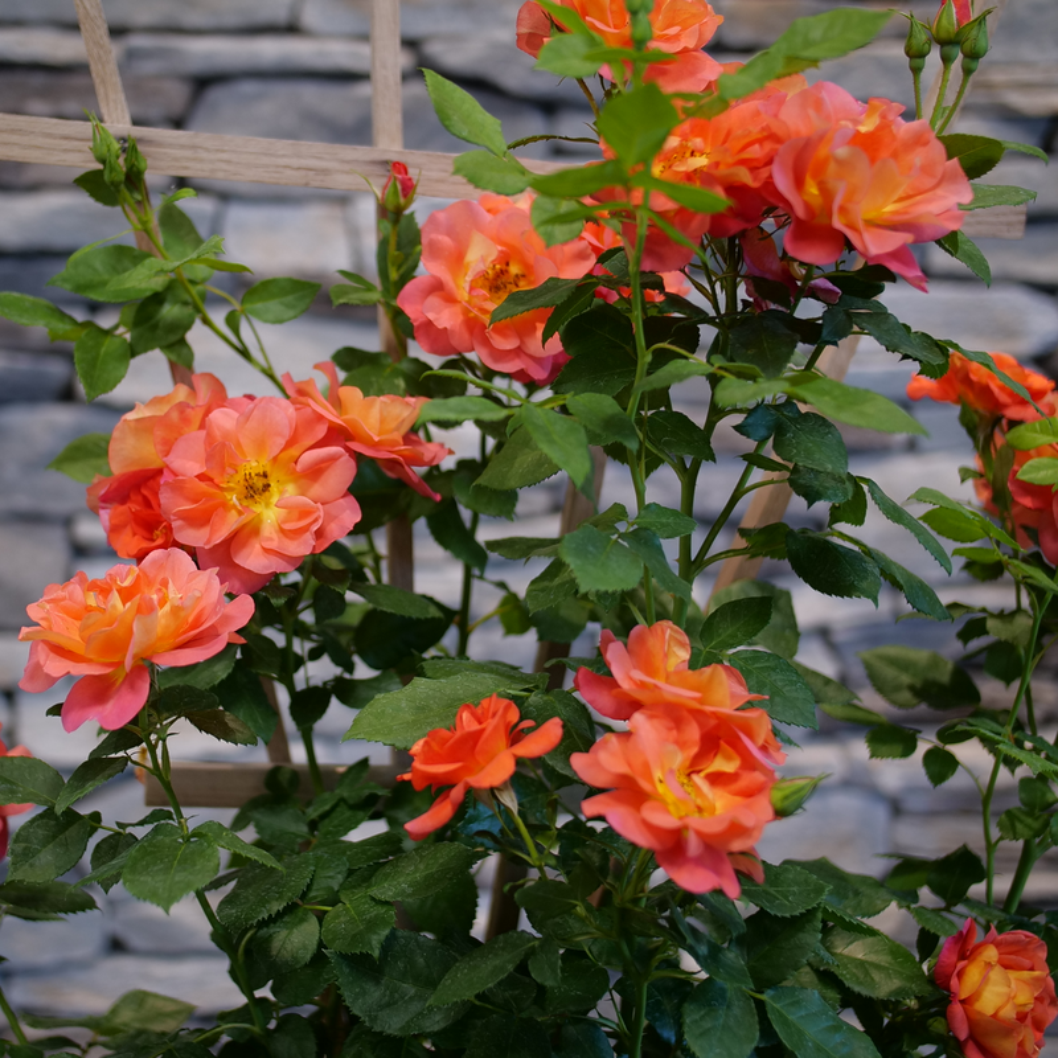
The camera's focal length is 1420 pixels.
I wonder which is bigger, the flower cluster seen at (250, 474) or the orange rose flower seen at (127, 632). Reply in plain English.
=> bigger is the flower cluster
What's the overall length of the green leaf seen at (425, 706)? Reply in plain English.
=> Looks like 2.5 in.
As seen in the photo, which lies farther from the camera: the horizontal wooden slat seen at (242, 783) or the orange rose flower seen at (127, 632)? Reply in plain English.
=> The horizontal wooden slat lies farther out.
